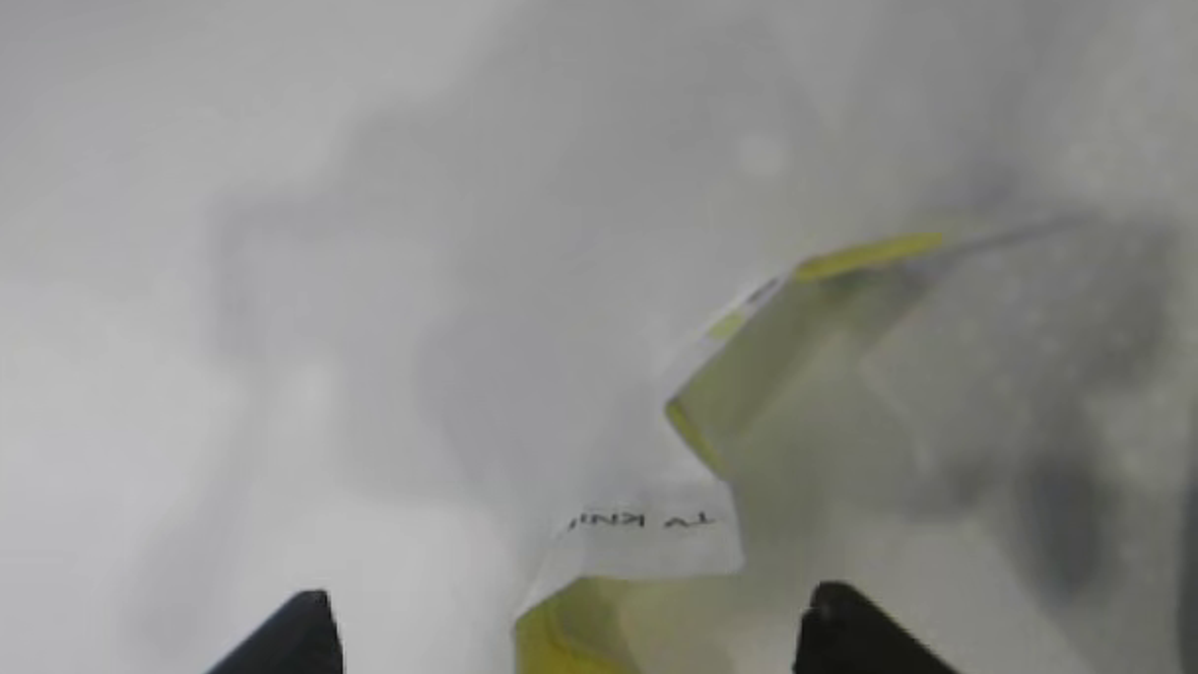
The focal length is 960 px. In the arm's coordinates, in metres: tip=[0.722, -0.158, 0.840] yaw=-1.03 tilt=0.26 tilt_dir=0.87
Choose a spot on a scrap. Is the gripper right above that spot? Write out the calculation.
Scrap: at (659, 535)
Going straight down, the gripper lands at: (578, 521)
Offset right in the picture ≈ 0.013 m
Offset up in the picture ≈ -0.003 m
Picture right, in the arm's axes = (cos(yaw), sin(yaw)) = (cos(-1.03), sin(-1.03)) = (0.515, -0.857)
Picture up, in the arm's axes = (-sin(yaw), cos(yaw)) = (0.857, 0.515)
Move = offset right · picture right + offset up · picture up = 0.013 · (0.515, -0.857) + (-0.003) · (0.857, 0.515) = (0.004, -0.013) m
Target = tip + move = (0.722, -0.158) + (0.004, -0.013) = (0.726, -0.171) m
Distance to move = √(0.004² + (-0.013)²) = 0.014 m
Lined up (within 0.02 m)? 0.014 < 0.02, so yes
